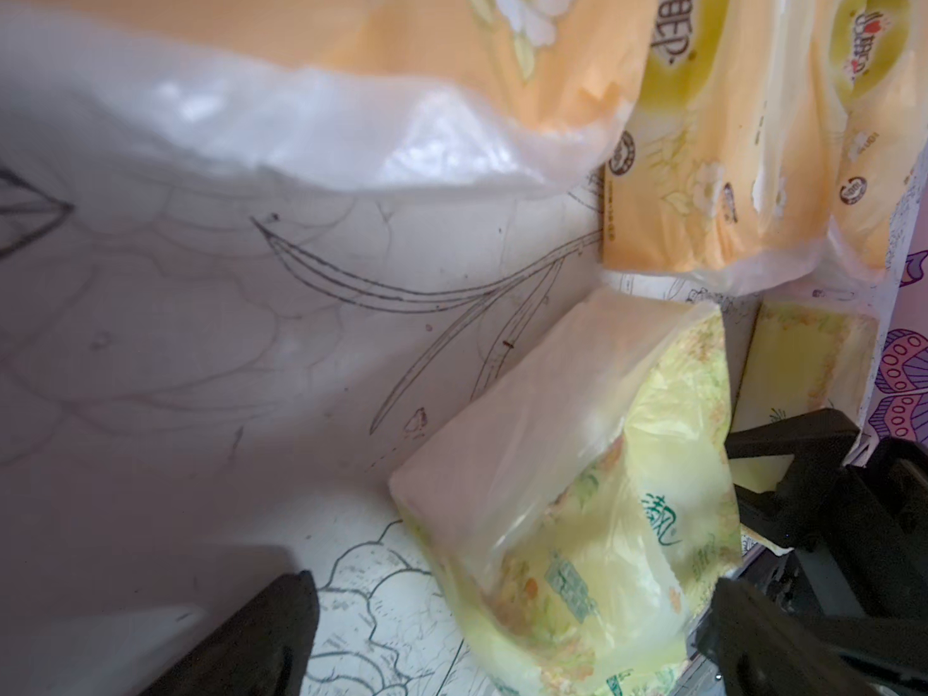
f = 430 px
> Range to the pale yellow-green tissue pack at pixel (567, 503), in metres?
About 0.103 meters.
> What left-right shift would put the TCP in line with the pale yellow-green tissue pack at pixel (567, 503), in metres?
Right: 0.012 meters.
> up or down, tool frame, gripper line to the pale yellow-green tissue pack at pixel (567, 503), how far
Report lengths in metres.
Up: 0.013 meters.
